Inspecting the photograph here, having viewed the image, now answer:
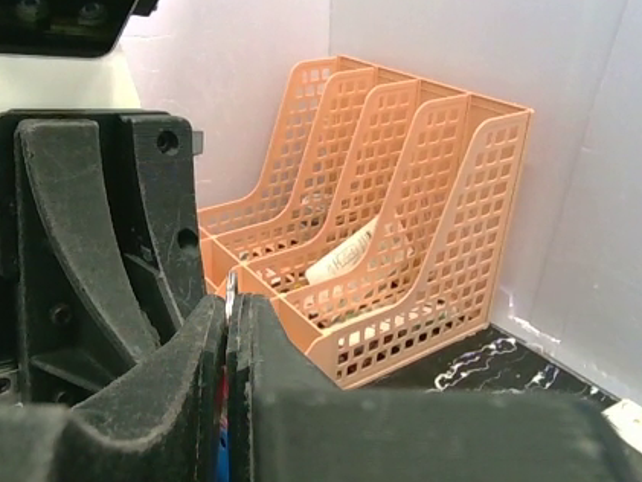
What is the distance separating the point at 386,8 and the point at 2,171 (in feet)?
2.391

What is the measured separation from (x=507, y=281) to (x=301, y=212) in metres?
0.278

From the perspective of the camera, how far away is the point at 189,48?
2.524 ft

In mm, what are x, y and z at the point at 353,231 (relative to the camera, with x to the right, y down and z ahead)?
(40, -13, 788)

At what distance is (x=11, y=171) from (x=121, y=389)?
11.3 centimetres

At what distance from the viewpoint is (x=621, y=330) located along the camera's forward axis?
67.5 cm

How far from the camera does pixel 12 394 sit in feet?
0.632

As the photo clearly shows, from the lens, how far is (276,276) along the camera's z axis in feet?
2.472

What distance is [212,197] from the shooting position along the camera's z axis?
2.890ft

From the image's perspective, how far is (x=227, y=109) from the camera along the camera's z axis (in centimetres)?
84.2

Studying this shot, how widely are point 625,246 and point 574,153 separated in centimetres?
11.0

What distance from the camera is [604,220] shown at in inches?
26.06

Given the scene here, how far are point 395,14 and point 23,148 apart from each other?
72.0 cm

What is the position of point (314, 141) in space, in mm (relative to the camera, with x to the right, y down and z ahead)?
(-10, -131, 787)

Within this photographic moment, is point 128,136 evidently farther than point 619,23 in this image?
No

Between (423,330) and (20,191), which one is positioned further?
(423,330)

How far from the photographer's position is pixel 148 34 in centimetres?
72.8

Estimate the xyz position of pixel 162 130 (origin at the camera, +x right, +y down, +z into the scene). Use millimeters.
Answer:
(-50, -35, 186)

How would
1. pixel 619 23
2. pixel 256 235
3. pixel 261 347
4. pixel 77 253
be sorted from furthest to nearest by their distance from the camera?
pixel 256 235 > pixel 619 23 > pixel 77 253 > pixel 261 347

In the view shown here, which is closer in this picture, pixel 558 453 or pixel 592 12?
pixel 558 453

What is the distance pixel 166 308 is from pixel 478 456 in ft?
0.493

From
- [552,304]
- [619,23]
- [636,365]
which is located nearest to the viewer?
[619,23]

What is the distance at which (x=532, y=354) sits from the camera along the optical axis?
28.40 inches
